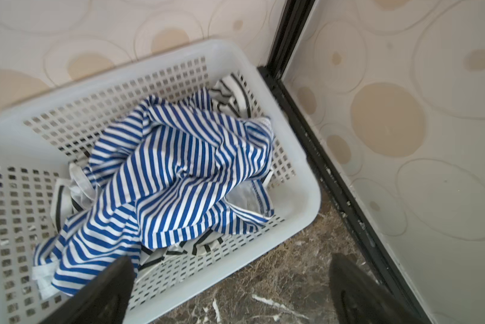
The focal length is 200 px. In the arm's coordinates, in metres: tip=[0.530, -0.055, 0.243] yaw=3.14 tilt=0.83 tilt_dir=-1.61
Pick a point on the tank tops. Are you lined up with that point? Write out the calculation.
Tank tops: at (181, 172)
Spot straight below the gripper: (227, 247)
Offset right in the image: about -0.055 m
Offset up in the image: about 0.076 m
Image right, in the arm's axes = (cos(yaw), sin(yaw)) = (cos(3.14), sin(3.14)) = (-1.000, 0.002)
Image up, in the arm's axes = (-sin(yaw), cos(yaw)) = (-0.002, -1.000)
Move = offset right * image right + offset up * image up = -0.055 * (-1.000, 0.002) + 0.076 * (-0.002, -1.000) = (0.055, -0.076) m
Target = tip + move = (0.530, -0.055) + (0.055, -0.076) = (0.585, -0.131) m
Distance to move = sqrt(0.055^2 + (-0.076)^2) = 0.094 m
Lined up (within 0.02 m)? 0.094 >= 0.02, so no
